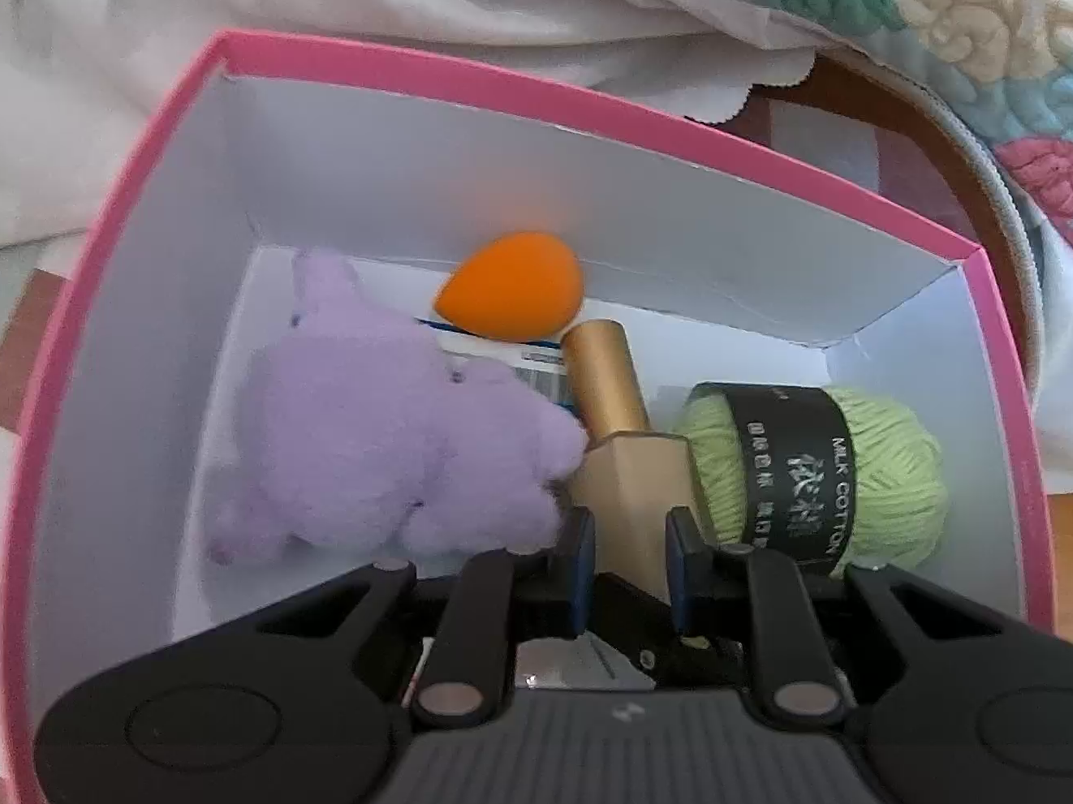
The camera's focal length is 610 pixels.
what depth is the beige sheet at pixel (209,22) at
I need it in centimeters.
14.8 cm
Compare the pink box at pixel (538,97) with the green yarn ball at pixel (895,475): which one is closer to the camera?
the pink box
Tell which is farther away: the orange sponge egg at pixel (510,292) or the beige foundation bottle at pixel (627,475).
the orange sponge egg
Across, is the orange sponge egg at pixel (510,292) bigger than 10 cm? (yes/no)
no
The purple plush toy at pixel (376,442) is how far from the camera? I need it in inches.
6.1 in
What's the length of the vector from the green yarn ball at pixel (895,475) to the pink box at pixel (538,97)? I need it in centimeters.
16.3 cm
